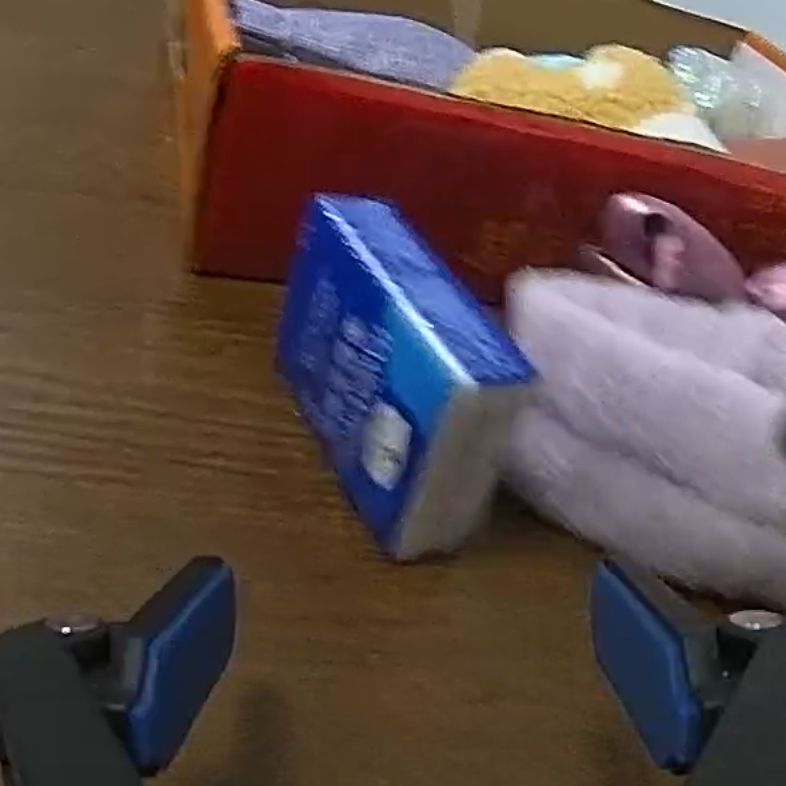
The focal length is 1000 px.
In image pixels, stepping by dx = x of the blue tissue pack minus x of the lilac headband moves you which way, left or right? Left
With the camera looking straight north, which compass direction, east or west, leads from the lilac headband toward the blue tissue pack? West
